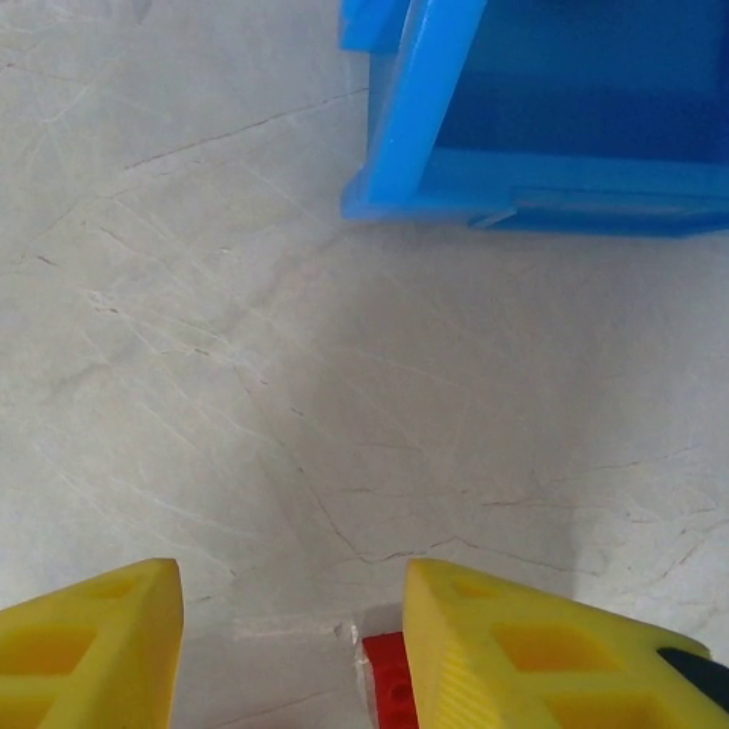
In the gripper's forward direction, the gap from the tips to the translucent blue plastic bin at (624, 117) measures 15.9 centimeters.
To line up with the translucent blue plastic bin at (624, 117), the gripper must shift right.
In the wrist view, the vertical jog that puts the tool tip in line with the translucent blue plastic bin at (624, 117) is 6.0 centimeters up.
